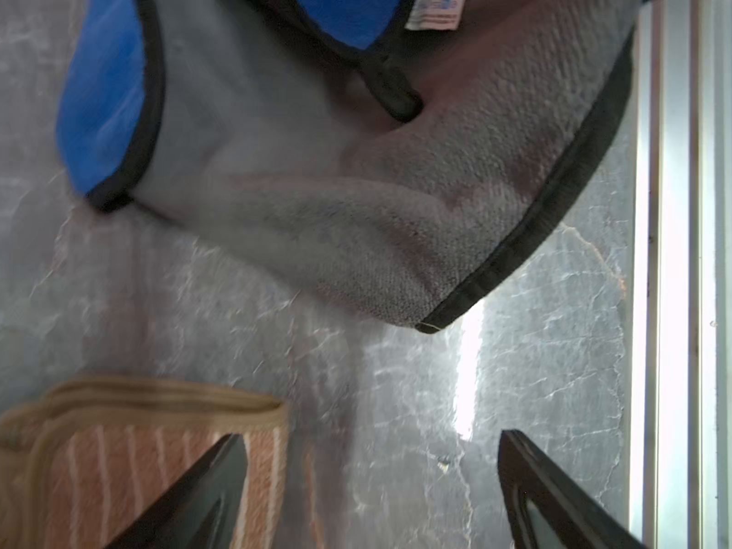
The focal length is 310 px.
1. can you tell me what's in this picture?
a grey and blue cloth with black edging hangs over a scuffed grey metallic surface, with a brown striped cloth at the lower left, metal rails on the right and two dark gripper fingers at the bottom.
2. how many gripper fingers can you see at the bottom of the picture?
two gripper fingers
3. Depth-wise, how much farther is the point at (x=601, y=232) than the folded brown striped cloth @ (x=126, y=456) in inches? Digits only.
2.0
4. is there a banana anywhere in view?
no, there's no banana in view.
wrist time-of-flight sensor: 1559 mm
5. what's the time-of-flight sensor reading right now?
1559 mm
